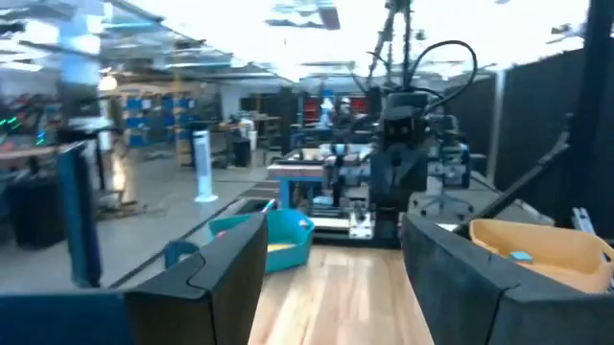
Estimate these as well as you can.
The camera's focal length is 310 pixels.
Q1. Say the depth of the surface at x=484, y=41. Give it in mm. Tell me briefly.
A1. Measured from the camera, the surface at x=484, y=41 is 3873 mm away.

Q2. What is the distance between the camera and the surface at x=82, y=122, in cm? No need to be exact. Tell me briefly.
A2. Along the camera's viewing axis, the surface at x=82, y=122 is 380 cm out.

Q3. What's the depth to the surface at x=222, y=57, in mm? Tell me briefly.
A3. Relative to the camera, the surface at x=222, y=57 sits at a depth of 4913 mm.

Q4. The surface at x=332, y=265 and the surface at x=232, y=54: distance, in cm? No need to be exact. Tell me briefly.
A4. Between the surface at x=332, y=265 and the surface at x=232, y=54, the distance is 493 cm.

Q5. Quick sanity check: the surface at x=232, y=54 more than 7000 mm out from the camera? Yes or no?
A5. No

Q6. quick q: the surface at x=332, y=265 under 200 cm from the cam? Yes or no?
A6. Yes

